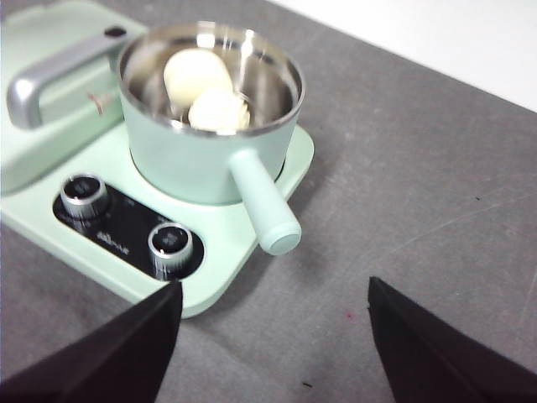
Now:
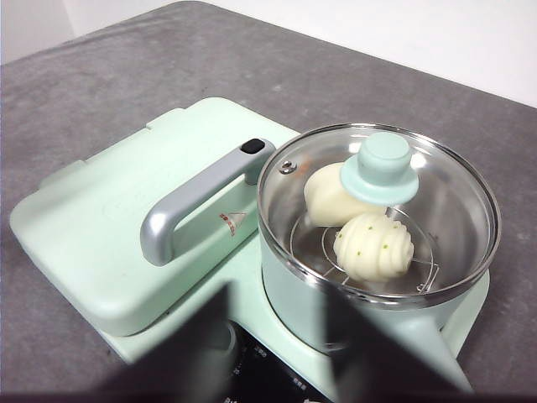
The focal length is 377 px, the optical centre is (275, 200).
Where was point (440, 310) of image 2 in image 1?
[260, 145]
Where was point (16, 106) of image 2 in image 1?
out of view
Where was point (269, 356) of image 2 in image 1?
[137, 205]
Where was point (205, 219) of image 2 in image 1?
[71, 96]
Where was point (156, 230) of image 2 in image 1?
[23, 95]
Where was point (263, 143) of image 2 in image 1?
[123, 31]
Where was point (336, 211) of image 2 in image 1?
[191, 89]
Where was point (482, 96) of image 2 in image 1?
[332, 31]
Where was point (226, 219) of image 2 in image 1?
[92, 98]
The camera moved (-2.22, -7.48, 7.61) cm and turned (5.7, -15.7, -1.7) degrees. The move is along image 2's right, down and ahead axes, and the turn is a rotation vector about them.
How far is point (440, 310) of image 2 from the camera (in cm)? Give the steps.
Match in image 1: (260, 145)
Lens distortion: small
With the camera's turn undone = (260, 145) rotated by (-5.7, 15.7, 1.7) degrees = (366, 183)
Disparity in y = 183 − 310 = -127 px
Pixels from centre = 183 − 200 = -17 px
Depth = (focal length × move down − pixels from centre × move ahead) ÷ disparity = (377 × (-7.48) − (-17) × 7.61) ÷ (-127) = (-2819.96 − (-129.37)) ÷ (-127) = -2690.59 ÷ (-127) = 21.2 cm
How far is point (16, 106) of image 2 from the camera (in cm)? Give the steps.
Match in image 1: out of view, so can't triangulate
Estimated depth ≈ 59.3 cm
